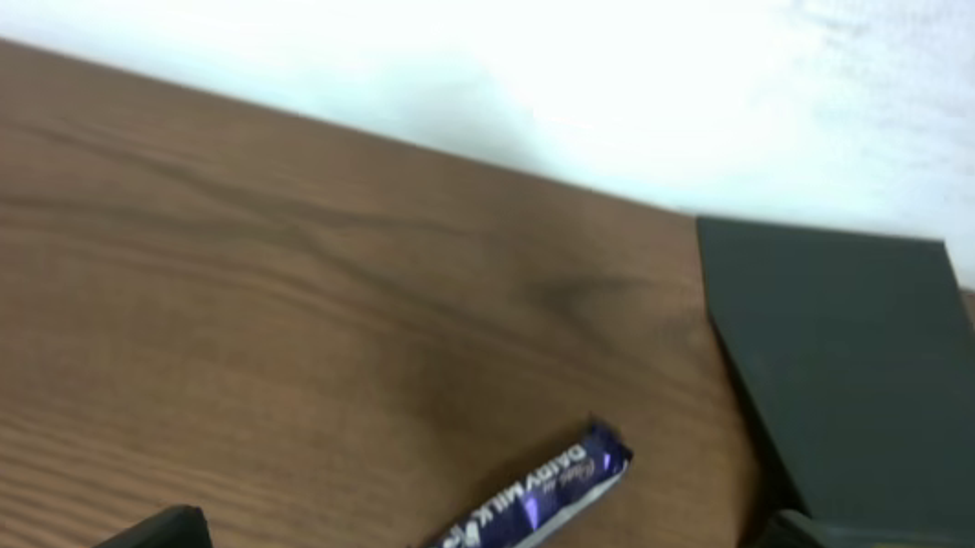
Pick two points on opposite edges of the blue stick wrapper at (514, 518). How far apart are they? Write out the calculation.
Real size: about 3.5 cm
Endpoints: (498, 495), (534, 546)
Size in pixels = sqrt((534 - 498)^2 + (546 - 495)^2) = 62 px
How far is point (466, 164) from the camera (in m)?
0.457
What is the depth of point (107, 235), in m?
0.403
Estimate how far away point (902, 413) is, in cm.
35.4
